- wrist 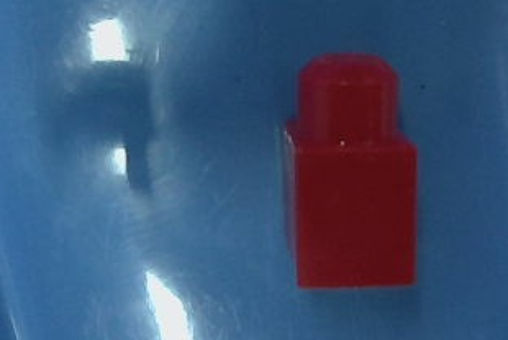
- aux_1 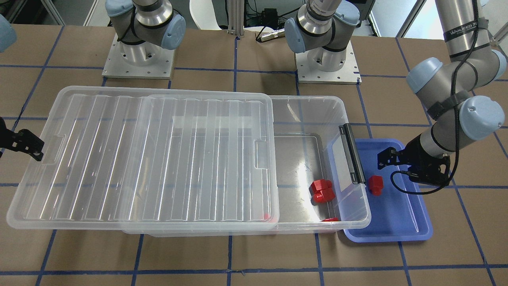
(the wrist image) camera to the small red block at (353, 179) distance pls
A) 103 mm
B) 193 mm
B
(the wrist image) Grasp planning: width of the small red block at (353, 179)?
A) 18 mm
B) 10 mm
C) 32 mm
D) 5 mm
C
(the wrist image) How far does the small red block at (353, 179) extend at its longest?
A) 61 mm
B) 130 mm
A
